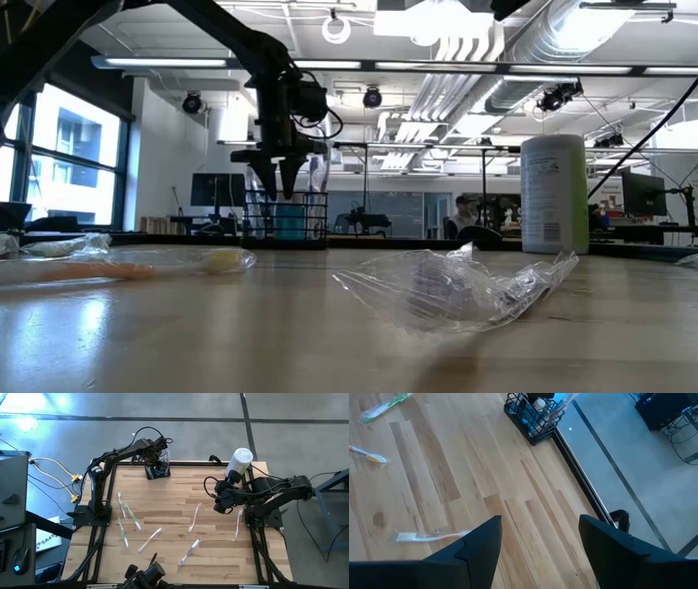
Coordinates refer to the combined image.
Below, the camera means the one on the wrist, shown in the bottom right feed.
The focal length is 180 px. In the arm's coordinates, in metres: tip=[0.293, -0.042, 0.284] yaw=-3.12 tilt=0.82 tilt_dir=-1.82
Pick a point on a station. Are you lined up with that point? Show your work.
Station: pixel (534, 414)
Spot straight below the gripper: (493, 555)
Gap right in the picture ≈ 0.076 m
Gap up in the picture ≈ 0.352 m
Picture right, in the arm's axes = (cos(yaw), sin(yaw)) = (cos(-3.12), sin(-3.12)) = (-1.000, -0.022)
Picture up, in the arm's axes = (-sin(yaw), cos(yaw)) = (0.022, -1.000)
Move = gap right × picture right + gap up × picture up = 0.076 × (-1.000, -0.022) + 0.352 × (0.022, -1.000) = (-0.068, -0.354) m
Goal = tip + move = (0.293, -0.042) + (-0.068, -0.354) = (0.225, -0.396) m
Distance to move = √((-0.068)² + (-0.354)²) = 0.360 m
Lined up (within 0.02 m)? 0.360 ≥ 0.02, so no
